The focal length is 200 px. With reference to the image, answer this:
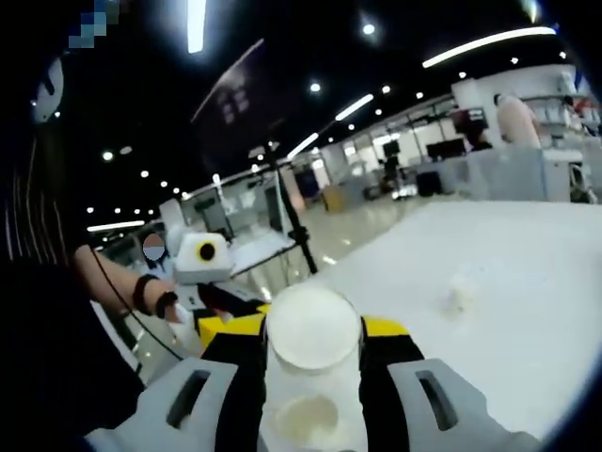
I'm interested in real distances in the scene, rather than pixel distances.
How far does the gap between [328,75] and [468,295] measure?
146.12 inches

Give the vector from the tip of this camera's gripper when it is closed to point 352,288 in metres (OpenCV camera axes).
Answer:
(0.108, 0.118, 0.432)

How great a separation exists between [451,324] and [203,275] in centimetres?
42.8

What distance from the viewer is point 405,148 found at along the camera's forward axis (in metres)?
4.466

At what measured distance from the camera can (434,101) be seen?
11.835 feet

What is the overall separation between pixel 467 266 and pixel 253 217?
18.069 ft

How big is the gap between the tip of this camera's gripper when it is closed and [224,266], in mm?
169

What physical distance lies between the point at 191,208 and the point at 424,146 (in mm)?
6599

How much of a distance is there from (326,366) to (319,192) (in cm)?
539.6

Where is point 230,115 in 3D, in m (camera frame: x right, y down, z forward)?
(-0.302, -0.426, 0.616)

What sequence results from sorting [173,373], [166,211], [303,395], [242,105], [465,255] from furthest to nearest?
[166,211] → [242,105] → [465,255] → [303,395] → [173,373]

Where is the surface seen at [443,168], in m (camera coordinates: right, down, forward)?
(2.684, -1.249, 3.296)

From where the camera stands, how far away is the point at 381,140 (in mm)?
4632

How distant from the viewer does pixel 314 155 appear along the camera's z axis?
5167 mm

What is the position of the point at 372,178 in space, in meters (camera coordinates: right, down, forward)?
(1.594, -1.324, 4.918)

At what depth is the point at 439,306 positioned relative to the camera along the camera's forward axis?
0.343 metres

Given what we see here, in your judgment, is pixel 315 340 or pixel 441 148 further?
pixel 441 148

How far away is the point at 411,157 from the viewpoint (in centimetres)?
445.2

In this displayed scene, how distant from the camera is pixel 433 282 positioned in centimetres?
42.8

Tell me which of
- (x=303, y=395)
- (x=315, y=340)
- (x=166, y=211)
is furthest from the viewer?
(x=166, y=211)

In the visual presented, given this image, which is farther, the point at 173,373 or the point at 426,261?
the point at 426,261

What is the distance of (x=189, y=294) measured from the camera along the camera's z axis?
0.635ft

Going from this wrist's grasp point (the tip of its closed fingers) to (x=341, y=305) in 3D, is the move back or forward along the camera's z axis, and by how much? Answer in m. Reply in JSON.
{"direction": "back", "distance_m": 0.020}

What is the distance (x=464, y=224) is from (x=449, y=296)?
43.9 cm

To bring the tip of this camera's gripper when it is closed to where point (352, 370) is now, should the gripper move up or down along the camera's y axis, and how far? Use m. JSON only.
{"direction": "down", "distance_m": 0.196}

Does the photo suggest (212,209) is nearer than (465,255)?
No

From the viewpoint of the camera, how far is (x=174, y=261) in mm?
208
